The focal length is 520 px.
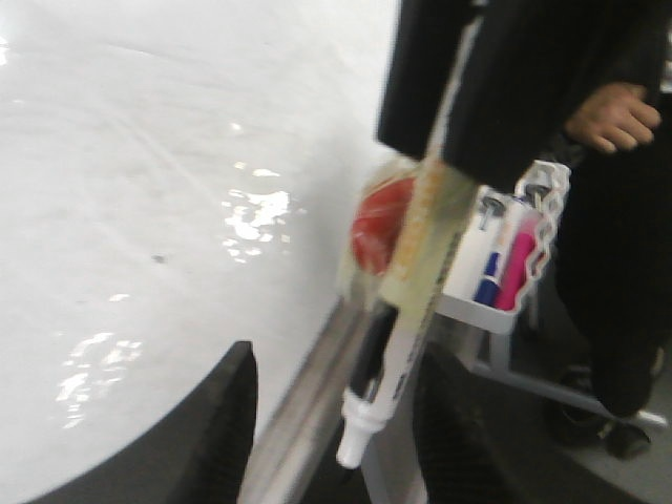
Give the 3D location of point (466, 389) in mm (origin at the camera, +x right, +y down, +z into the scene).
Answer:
(23, 28, 92)

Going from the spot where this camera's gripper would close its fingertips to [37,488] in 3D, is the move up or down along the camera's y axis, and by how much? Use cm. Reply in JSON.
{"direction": "down", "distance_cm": 3.9}

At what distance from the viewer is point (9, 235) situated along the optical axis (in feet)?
0.540

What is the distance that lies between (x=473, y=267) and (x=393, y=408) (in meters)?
0.338

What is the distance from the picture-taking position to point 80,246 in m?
0.175

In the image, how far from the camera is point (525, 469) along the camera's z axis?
0.069m

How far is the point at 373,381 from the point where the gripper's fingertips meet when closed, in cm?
2.4

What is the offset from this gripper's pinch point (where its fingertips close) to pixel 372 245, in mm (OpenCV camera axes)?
(10, -29, 16)

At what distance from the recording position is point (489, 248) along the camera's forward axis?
476 millimetres

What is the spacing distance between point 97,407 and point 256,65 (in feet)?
0.542

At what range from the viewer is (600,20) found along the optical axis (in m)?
0.102

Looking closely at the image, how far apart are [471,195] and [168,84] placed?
15.1 cm

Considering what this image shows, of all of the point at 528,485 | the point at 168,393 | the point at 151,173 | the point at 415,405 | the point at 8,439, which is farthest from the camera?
the point at 151,173

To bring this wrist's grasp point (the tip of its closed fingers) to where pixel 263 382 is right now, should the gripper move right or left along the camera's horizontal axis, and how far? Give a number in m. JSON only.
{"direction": "left", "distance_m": 0.027}

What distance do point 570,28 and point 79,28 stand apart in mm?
182

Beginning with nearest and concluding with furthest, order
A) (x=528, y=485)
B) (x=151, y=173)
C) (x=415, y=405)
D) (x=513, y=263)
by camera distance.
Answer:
(x=528, y=485), (x=415, y=405), (x=151, y=173), (x=513, y=263)

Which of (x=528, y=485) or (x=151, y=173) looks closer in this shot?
(x=528, y=485)

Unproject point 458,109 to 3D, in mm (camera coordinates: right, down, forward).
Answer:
(25, -25, 106)

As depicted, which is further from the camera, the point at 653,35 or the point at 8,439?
the point at 8,439

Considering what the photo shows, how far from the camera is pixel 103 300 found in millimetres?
173

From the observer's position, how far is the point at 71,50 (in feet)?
0.651

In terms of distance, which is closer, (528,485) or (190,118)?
(528,485)

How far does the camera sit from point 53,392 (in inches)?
6.15

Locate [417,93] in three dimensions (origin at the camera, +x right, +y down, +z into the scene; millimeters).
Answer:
(18, -31, 118)

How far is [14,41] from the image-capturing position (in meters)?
0.187

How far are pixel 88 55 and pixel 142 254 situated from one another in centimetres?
8.2
